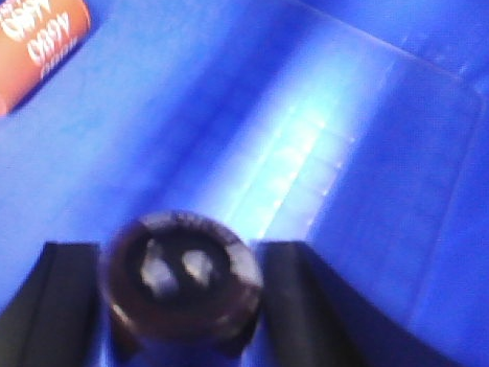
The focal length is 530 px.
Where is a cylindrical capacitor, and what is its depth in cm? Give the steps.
Location: (181, 281)
Endpoints: (109, 308), (259, 308)
Apparent size = 259 − 109 = 150 px
Real size ≈ 2.6 cm
Depth = focal length × real size / apparent size = 530 × 2.6 / 150 = 9.2 cm
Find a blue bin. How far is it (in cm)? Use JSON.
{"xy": [341, 144], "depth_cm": 34.2}
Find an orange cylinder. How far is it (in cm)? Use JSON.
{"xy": [18, 41], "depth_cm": 31.0}
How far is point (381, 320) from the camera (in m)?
0.091
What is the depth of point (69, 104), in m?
0.339
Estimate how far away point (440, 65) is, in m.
0.372
